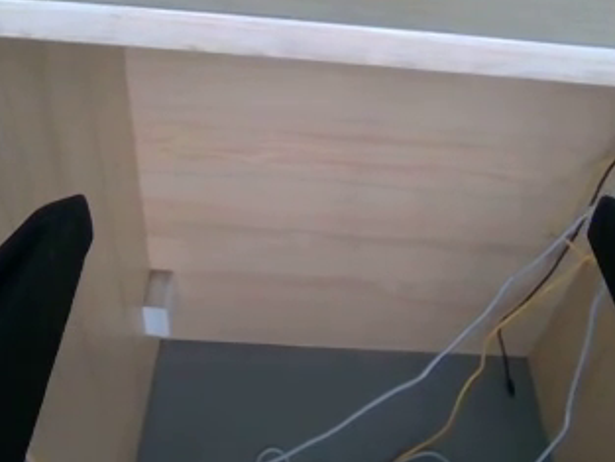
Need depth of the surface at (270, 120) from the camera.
0.879 meters
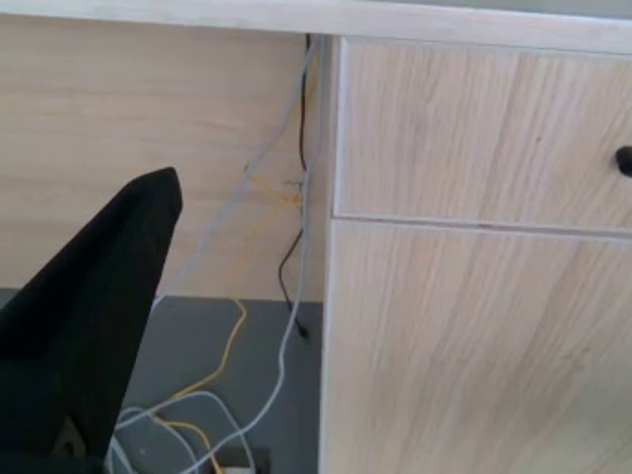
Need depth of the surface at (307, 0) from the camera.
0.274 meters
